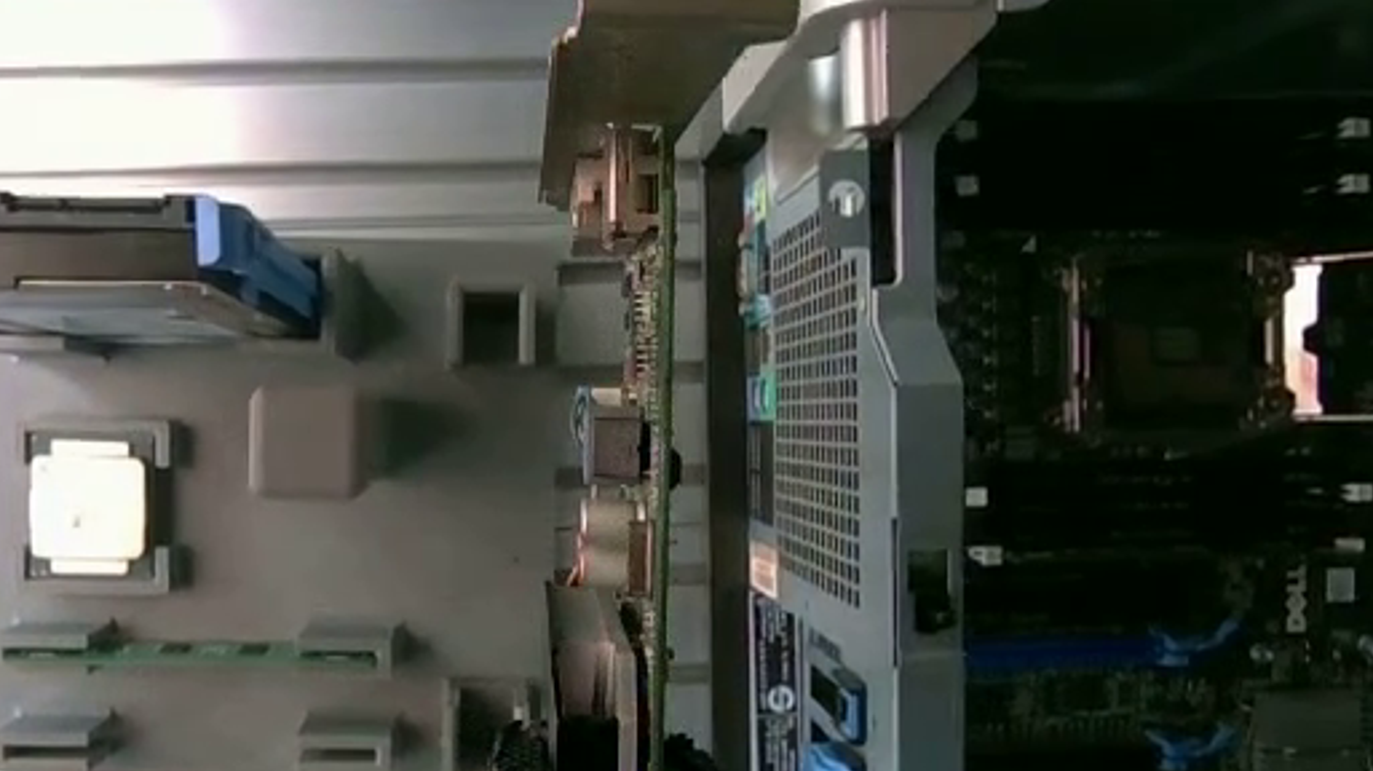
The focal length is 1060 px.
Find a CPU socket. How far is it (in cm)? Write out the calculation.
Pixel: (1173, 327)
Endpoints: (1070, 343), (1281, 347)
Span in pixels = sqrt((1281 - 1070)^2 + (347 - 343)^2) = 211 px
Real span ≈ 8.1 cm
Depth = focal length * real span / span in pixels = 1060 * 8.1 / 211 = 40.7 cm
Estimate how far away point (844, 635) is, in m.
0.29
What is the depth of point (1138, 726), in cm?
40.6
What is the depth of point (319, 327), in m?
0.38
